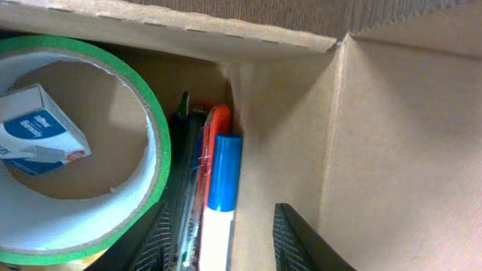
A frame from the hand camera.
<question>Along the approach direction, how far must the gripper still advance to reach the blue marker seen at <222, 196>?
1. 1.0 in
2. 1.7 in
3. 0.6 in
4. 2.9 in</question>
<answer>2. 1.7 in</answer>
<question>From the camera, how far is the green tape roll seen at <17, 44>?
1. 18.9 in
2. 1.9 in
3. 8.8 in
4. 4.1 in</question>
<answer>4. 4.1 in</answer>
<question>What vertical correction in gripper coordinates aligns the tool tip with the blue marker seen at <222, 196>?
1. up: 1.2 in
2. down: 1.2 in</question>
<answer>2. down: 1.2 in</answer>
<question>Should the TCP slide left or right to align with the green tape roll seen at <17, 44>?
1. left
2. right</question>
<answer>1. left</answer>
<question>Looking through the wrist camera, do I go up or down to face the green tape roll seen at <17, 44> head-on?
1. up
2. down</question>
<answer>1. up</answer>
